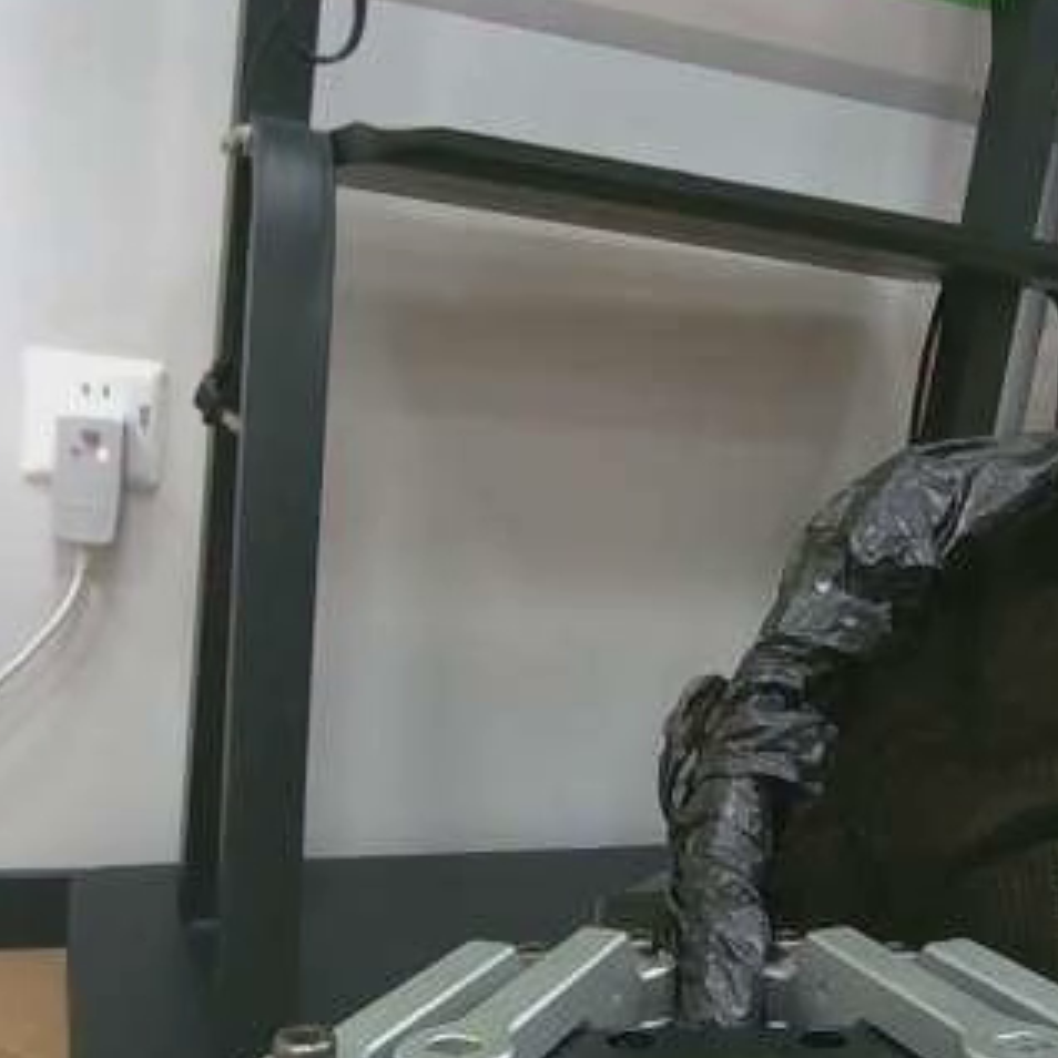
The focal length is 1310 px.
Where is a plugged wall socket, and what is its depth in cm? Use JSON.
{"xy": [51, 410], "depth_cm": 86.9}
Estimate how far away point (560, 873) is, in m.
1.016
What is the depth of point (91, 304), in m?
0.866
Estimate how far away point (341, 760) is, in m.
1.010
